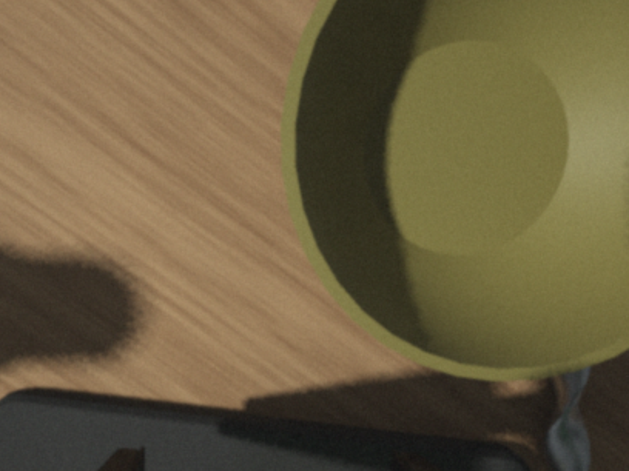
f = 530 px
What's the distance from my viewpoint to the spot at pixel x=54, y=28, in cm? 14 cm.
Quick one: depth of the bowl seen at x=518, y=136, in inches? 6 in.
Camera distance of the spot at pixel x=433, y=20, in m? 0.14 m.
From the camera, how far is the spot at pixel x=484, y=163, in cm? 15 cm.
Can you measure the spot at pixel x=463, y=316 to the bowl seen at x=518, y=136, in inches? 2 in.
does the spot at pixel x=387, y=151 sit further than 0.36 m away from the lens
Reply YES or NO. NO.
